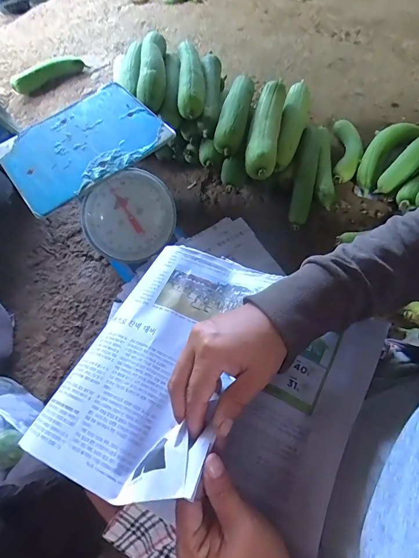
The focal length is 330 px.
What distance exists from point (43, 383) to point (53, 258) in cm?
32.3

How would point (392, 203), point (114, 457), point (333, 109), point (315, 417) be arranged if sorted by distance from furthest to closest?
point (333, 109), point (392, 203), point (315, 417), point (114, 457)

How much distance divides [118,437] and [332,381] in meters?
0.224

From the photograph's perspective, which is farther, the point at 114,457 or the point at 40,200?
the point at 40,200

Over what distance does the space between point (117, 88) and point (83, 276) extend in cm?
44.3

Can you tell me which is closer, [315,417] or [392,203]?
[315,417]

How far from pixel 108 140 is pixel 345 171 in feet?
1.857

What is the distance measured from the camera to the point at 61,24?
1436mm

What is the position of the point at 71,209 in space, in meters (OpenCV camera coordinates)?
(-0.394, -0.200, 0.940)

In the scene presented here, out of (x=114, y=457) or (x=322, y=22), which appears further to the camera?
(x=322, y=22)

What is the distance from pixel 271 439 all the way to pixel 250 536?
0.104m

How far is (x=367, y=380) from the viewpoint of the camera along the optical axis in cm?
34.4

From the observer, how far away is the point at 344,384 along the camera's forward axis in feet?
1.132

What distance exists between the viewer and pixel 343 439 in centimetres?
31.7

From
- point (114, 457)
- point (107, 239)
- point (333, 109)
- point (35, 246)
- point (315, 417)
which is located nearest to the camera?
point (114, 457)

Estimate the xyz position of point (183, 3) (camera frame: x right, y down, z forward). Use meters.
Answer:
(-0.107, -1.146, 1.364)

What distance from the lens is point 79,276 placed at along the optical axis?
83.8cm

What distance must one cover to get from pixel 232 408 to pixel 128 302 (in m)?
0.202

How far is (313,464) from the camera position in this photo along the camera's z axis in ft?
1.027

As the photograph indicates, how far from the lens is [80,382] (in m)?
0.351

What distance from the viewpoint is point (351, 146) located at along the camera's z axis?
87.7 centimetres

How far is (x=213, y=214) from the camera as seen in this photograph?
880 mm

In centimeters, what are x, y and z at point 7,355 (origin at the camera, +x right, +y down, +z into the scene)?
(-44.7, 17.0, 72.8)
